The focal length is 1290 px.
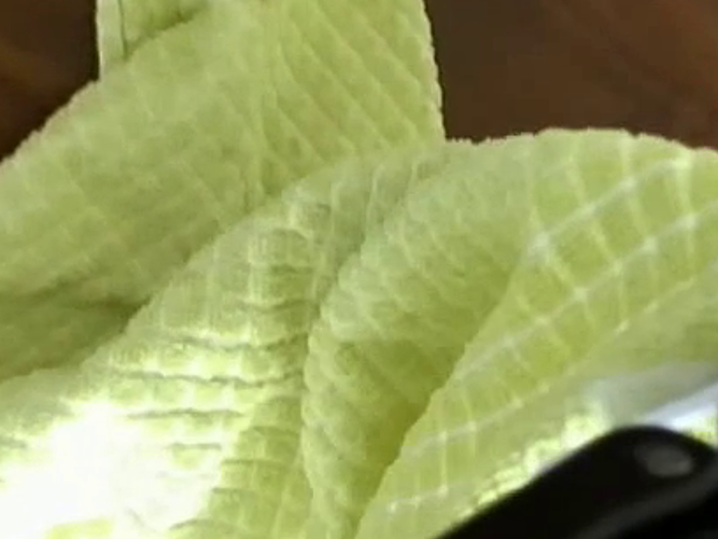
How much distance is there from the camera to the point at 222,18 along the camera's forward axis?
1.237 ft

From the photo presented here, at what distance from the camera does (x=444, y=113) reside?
447mm

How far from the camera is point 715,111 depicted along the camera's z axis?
48.3 centimetres

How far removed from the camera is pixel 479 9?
0.45m

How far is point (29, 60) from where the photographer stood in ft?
1.32

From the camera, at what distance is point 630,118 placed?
1.545 feet
